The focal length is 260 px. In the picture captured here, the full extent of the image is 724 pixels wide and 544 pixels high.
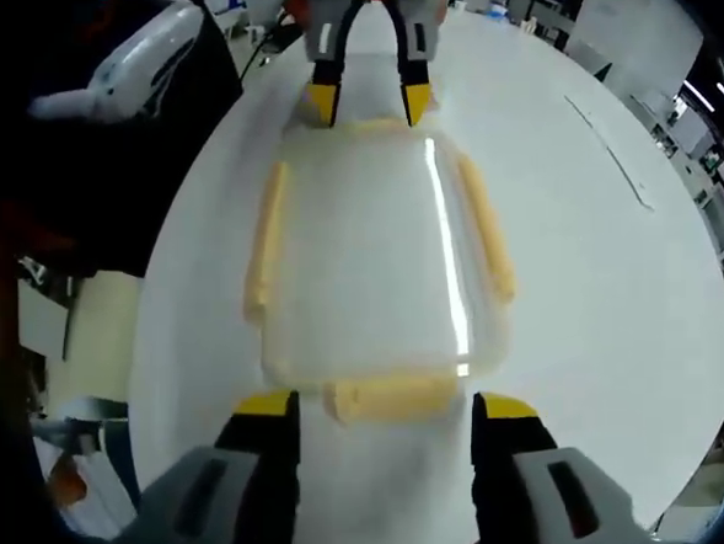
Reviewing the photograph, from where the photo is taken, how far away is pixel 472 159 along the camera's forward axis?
19.6cm

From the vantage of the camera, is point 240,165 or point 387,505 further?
point 240,165

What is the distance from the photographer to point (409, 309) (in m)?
0.143

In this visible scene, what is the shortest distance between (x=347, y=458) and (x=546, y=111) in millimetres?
465

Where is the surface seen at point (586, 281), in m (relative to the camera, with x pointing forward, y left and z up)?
(0.146, -0.175, -0.005)

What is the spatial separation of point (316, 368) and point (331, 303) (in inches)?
1.48

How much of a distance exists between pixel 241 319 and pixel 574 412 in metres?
0.225

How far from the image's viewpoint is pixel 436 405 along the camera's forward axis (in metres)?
0.120

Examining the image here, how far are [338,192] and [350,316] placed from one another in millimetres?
90

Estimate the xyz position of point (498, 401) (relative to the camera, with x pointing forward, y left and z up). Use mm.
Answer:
(84, -54, -52)

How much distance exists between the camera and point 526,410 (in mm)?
74

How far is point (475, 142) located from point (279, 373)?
0.247m

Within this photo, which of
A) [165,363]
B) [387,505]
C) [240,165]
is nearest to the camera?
[387,505]

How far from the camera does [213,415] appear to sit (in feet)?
0.392

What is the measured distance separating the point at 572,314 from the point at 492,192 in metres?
0.112

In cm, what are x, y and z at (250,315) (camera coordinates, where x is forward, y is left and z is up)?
(14.5, 6.8, -2.6)

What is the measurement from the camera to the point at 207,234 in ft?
0.565

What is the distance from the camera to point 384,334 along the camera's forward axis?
0.138m

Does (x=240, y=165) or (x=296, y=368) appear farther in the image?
(x=240, y=165)

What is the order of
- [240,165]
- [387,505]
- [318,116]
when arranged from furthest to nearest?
1. [318,116]
2. [240,165]
3. [387,505]

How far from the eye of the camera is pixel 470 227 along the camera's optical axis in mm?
163

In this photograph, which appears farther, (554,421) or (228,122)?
(228,122)

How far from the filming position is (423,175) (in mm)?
185
